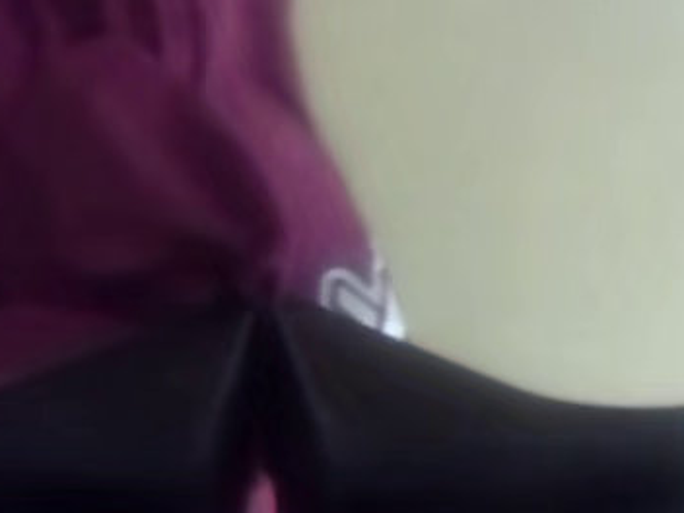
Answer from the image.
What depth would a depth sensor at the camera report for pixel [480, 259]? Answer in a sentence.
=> From the viewpoint of this photo, pixel [480, 259] is 24.5 cm away.
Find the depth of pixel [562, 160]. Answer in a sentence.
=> From the lens, pixel [562, 160] is about 26.2 cm away.
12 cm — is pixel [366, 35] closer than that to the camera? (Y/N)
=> N
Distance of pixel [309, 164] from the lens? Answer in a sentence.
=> The distance from the camera to pixel [309, 164] comes out to 20.7 cm.
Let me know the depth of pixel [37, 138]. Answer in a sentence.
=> The z-distance from the camera to pixel [37, 138] is 17.5 cm.
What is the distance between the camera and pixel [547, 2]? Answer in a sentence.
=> The estimated depth of pixel [547, 2] from the camera is 27.5 cm.
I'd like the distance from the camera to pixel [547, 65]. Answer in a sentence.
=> The depth of pixel [547, 65] is 26.8 cm.
